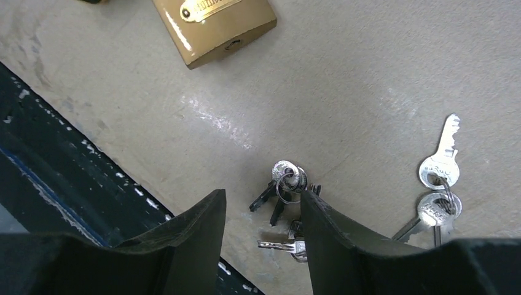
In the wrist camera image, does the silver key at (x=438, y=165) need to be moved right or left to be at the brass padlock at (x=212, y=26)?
left
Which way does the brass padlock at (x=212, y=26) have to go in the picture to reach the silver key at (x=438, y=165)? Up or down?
down
